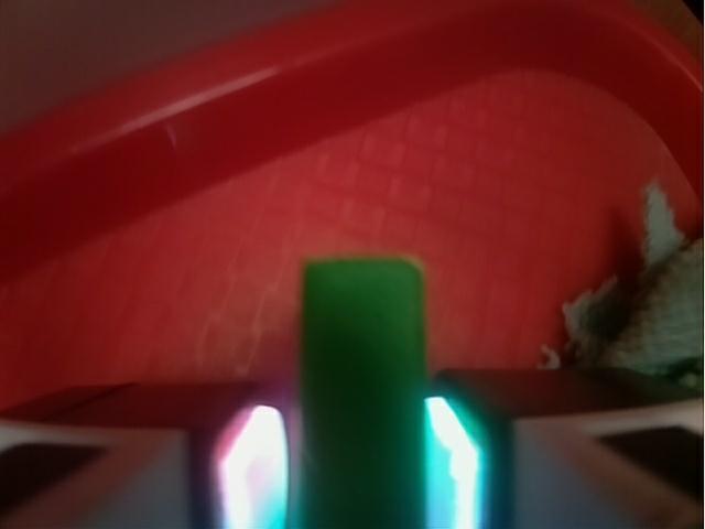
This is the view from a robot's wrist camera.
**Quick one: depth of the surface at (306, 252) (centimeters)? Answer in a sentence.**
It's roughly 7.3 centimetres from the lens.

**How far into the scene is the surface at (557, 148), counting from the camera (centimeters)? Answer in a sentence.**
It's about 8.3 centimetres away.

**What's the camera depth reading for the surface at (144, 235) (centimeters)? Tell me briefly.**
Roughly 6.8 centimetres from the viewpoint.

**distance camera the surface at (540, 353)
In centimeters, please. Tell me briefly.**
About 7.5 centimetres.

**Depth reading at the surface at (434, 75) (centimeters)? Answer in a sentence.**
The depth is 7.8 centimetres.

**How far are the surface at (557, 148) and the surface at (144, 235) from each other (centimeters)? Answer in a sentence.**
I'd say 9.3 centimetres.

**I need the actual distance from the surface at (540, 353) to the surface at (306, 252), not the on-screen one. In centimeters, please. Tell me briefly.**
Just about 5.3 centimetres.

